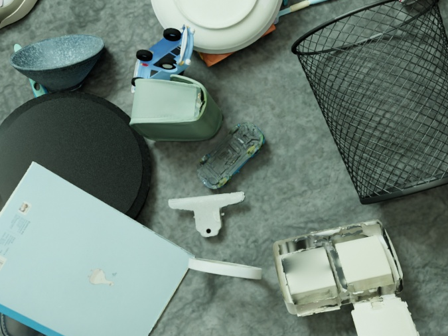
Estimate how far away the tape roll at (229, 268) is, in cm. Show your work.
Edge pixels: (188, 263), (262, 274)
Physical size ≈ 9.4 cm
Size in pixels = √((262 − 188)² + (274 − 263)²) = 75 px
Focal length ≈ 610 px
Depth = focal length × physical size ÷ size in pixels = 610 × 9.4 ÷ 75 = 76.5 cm
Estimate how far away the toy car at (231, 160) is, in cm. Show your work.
Edge pixels: (201, 182), (258, 127)
Physical size ≈ 10.6 cm
Size in pixels = √((258 − 201)² + (182 − 127)²) = 79 px
Depth = focal length × physical size ÷ size in pixels = 610 × 10.6 ÷ 79 = 81.8 cm
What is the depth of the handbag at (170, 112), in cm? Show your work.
Edge pixels: (130, 114), (222, 115)
Physical size ≈ 12.3 cm
Size in pixels = √((222 − 130)² + (115 − 114)²) = 92 px
Depth = focal length × physical size ÷ size in pixels = 610 × 12.3 ÷ 92 = 81.6 cm
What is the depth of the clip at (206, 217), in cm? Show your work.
Edge pixels: (168, 205), (245, 196)
Physical size ≈ 10.3 cm
Size in pixels = √((245 − 168)² + (205 − 196)²) = 78 px
Depth = focal length × physical size ÷ size in pixels = 610 × 10.3 ÷ 78 = 80.6 cm
